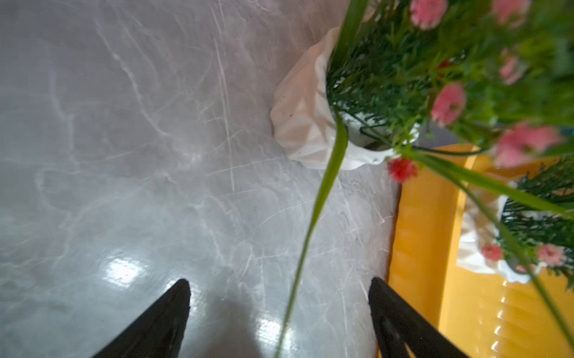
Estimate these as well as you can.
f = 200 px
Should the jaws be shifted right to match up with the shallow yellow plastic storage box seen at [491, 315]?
yes
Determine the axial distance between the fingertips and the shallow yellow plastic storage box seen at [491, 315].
11 cm
